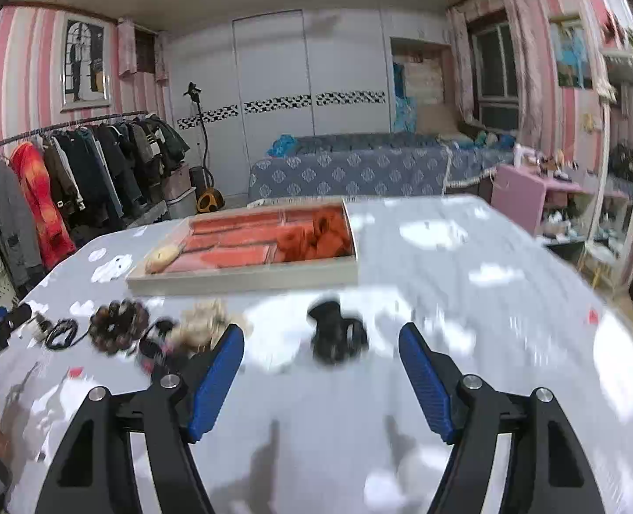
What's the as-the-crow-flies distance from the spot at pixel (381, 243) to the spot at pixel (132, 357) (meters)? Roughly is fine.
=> 0.4 m
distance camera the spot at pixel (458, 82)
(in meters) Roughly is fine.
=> 2.6 m
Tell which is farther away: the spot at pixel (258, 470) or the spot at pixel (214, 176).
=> the spot at pixel (214, 176)
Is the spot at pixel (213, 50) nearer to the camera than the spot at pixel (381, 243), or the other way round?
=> the spot at pixel (381, 243)
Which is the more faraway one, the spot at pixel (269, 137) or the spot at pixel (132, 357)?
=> the spot at pixel (269, 137)
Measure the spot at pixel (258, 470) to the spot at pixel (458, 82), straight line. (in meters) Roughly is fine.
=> 3.9 m
